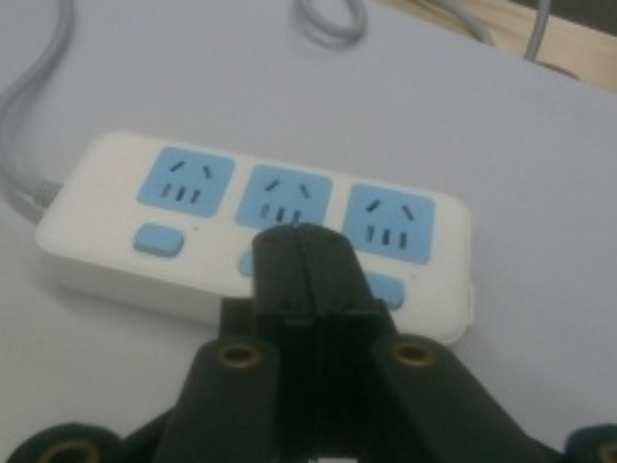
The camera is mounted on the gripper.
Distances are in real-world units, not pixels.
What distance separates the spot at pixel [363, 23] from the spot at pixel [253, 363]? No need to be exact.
31 centimetres

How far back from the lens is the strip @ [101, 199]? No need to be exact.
21 centimetres

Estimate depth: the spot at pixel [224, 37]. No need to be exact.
33 centimetres

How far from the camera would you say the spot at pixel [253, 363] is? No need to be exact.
7 centimetres

